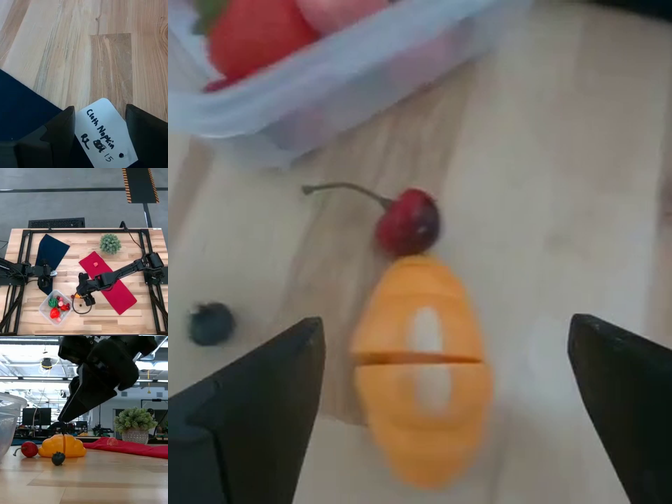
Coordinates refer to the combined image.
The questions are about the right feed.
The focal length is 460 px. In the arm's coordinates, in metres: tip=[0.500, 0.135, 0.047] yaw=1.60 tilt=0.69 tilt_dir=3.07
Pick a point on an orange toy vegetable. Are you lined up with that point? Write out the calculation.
Orange toy vegetable: at (420, 367)
Spot straight below the gripper: (437, 344)
Error right in the picture ≈ -0.005 m
Error up in the picture ≈ -0.006 m
Picture right, in the arm's axes = (cos(yaw), sin(yaw)) = (cos(1.60), sin(1.60)) = (-0.029, 1.000)
Picture up, in the arm's axes = (-sin(yaw), cos(yaw)) = (-1.000, -0.029)
Move = error right × picture right + error up × picture up = -0.005 × (-0.029, 1.000) + (-0.006) × (-1.000, -0.029) = (0.006, -0.005) m
New position = tip + move = (0.500, 0.135) + (0.006, -0.005) = (0.506, 0.130) m
Distance to move = √(0.006² + (-0.005)²) = 0.008 m
Lined up (within 0.02 m)? 0.008 < 0.02, so yes
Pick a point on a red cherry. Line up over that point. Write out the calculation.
Red cherry: at (411, 222)
Spot straight below the gripper: (437, 344)
Error right in the picture ≈ -0.006 m
Error up in the picture ≈ 0.046 m
Picture right, in the arm's axes = (cos(yaw), sin(yaw)) = (cos(1.60), sin(1.60)) = (-0.029, 1.000)
Picture up, in the arm's axes = (-sin(yaw), cos(yaw)) = (-1.000, -0.029)
Move = error right × picture right + error up × picture up = -0.006 × (-0.029, 1.000) + 0.046 × (-1.000, -0.029) = (-0.046, -0.007) m
New position = tip + move = (0.500, 0.135) + (-0.046, -0.007) = (0.454, 0.128) m
Distance to move = √((-0.046)² + (-0.007)²) = 0.047 m
Lined up before the move (within 0.02 m)? 0.047 ≥ 0.02, so no
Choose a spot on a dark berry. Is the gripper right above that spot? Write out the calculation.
Dark berry: at (210, 322)
Spot straight below the gripper: (437, 344)
Error right in the picture ≈ -0.072 m
Error up in the picture ≈ 0.010 m
Picture right, in the arm's axes = (cos(yaw), sin(yaw)) = (cos(1.60), sin(1.60)) = (-0.029, 1.000)
Picture up, in the arm's axes = (-sin(yaw), cos(yaw)) = (-1.000, -0.029)
Move = error right × picture right + error up × picture up = -0.072 × (-0.029, 1.000) + 0.010 × (-1.000, -0.029) = (-0.008, -0.072) m
New position = tip + move = (0.500, 0.135) + (-0.008, -0.072) = (0.492, 0.063) m
Distance to move = √((-0.008)² + (-0.072)²) = 0.072 m
Lined up (within 0.02 m)? 0.072 ≥ 0.02, so no
